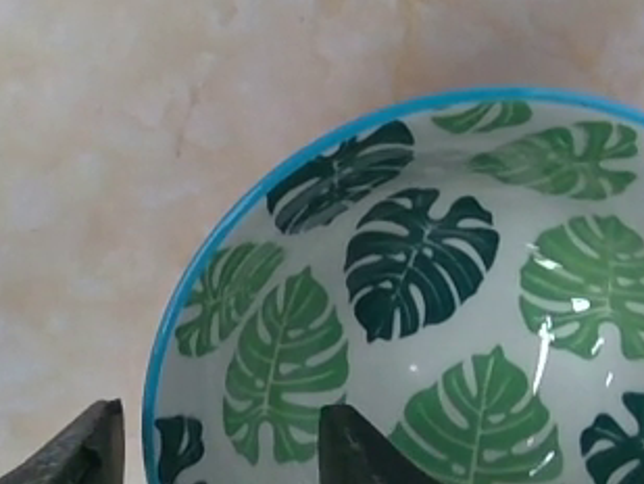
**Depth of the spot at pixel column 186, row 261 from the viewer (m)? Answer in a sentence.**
The spot at pixel column 186, row 261 has a depth from the camera of 0.239 metres.

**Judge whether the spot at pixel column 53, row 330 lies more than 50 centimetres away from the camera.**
nope

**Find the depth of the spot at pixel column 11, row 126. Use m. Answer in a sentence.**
The spot at pixel column 11, row 126 sits 0.242 metres from the camera.

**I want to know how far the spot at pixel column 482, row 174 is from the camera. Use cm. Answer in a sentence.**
The camera sees the spot at pixel column 482, row 174 at a depth of 16.7 centimetres.

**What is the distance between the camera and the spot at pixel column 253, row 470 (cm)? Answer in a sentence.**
In this image, the depth of the spot at pixel column 253, row 470 is roughly 17.1 centimetres.

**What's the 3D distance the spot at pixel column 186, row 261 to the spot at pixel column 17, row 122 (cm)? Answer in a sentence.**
In the real scene, the spot at pixel column 186, row 261 and the spot at pixel column 17, row 122 are separated by 6.7 centimetres, point to point.

